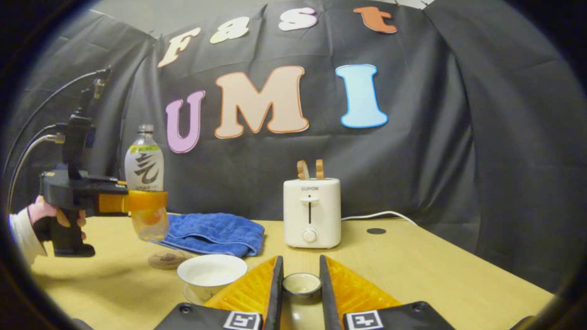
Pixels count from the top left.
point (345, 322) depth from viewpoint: 5.5 cm
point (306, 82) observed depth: 81.2 cm
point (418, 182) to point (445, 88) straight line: 55.5 cm
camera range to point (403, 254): 35.4 cm
